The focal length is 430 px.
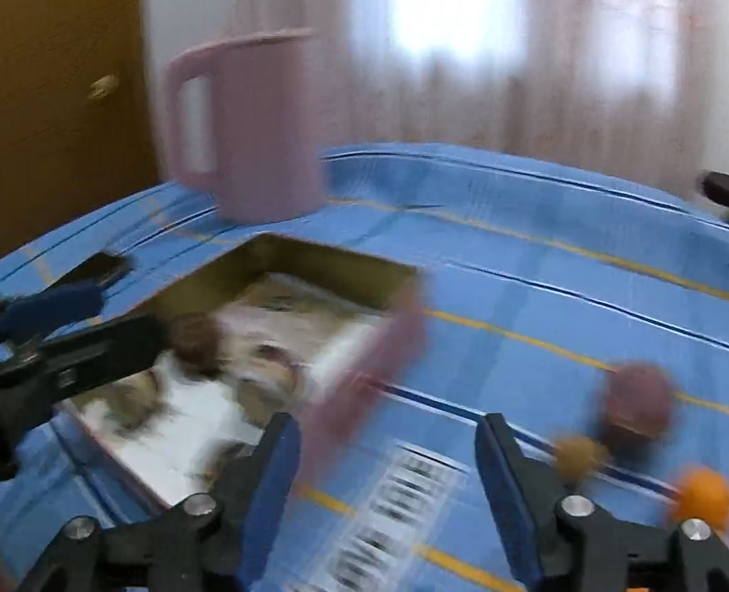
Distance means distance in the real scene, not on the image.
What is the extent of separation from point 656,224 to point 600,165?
1.477 metres

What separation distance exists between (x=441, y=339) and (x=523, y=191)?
0.230 m

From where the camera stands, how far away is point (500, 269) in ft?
1.148

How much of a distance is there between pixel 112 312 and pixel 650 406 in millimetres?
384

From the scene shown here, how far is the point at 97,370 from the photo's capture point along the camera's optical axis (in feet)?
0.359

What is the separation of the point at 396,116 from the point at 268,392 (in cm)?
106.9

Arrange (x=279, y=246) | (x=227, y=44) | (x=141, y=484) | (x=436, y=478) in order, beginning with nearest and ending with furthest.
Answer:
(x=141, y=484) → (x=436, y=478) → (x=279, y=246) → (x=227, y=44)

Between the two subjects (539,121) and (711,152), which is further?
(711,152)

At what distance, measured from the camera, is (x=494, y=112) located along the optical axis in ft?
4.128

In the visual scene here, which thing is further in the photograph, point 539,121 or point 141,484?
point 539,121

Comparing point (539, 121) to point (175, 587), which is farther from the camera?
point (539, 121)

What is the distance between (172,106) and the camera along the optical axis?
0.376 m

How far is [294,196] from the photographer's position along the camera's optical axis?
0.466m

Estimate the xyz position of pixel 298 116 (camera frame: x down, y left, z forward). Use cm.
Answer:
(-19.6, 7.3, 43.1)

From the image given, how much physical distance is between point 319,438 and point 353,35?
3.602 feet

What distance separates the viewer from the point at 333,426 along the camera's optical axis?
0.628ft

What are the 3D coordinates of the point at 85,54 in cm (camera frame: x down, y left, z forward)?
(-61.0, 70.6, 76.3)

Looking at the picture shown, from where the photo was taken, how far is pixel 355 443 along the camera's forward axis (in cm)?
20.5

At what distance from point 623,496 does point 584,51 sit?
5.286ft

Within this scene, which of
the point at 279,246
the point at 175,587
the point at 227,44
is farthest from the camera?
the point at 227,44

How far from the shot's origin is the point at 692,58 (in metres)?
1.433

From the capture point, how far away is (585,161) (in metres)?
1.478

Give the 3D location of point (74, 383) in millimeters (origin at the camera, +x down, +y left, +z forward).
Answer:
(25, 86, 101)
